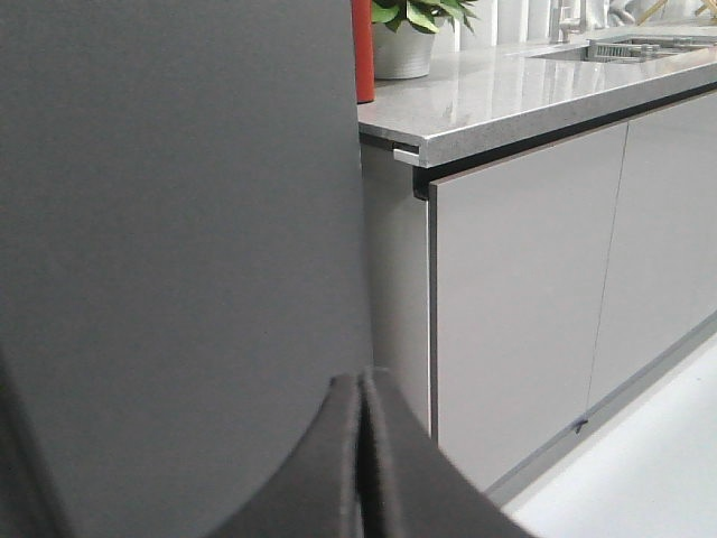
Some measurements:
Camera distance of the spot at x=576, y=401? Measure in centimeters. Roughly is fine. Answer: roughly 122cm
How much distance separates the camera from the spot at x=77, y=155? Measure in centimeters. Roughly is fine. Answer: roughly 45cm
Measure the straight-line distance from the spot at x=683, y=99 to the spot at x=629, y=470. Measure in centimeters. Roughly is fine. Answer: roughly 81cm
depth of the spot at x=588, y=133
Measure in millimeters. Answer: roughly 919mm
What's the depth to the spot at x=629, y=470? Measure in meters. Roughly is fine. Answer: roughly 1.24m
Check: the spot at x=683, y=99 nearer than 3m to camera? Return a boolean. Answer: true
